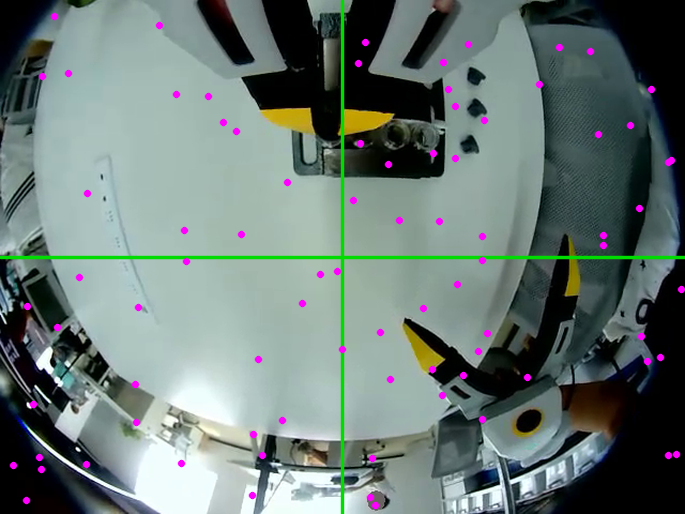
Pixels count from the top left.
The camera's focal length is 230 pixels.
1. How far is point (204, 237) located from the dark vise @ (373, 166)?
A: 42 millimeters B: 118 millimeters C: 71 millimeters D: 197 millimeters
D
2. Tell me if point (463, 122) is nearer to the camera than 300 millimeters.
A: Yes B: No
A
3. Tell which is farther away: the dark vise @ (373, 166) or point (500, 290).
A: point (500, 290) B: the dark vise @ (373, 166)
A
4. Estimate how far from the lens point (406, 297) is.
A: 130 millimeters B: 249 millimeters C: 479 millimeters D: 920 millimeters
B
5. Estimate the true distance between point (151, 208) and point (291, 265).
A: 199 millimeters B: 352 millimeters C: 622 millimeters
A
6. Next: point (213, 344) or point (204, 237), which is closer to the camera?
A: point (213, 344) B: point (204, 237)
B
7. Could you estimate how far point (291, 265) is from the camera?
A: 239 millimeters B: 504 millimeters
A
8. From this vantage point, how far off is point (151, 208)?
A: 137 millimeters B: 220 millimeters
B
